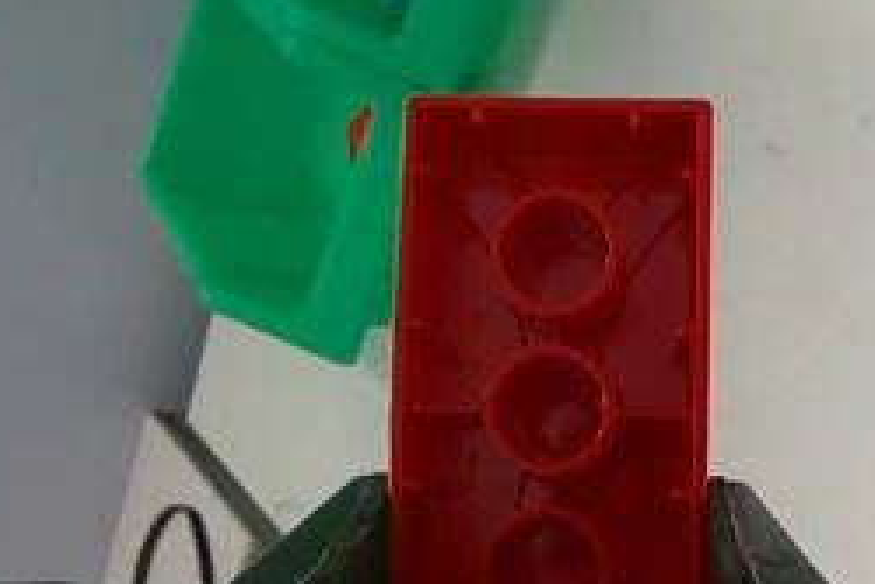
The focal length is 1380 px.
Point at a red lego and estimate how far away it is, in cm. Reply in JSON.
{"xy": [551, 354], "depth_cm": 13.6}
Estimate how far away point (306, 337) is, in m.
0.566
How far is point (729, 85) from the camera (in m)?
0.437
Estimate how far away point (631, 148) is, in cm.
14.3
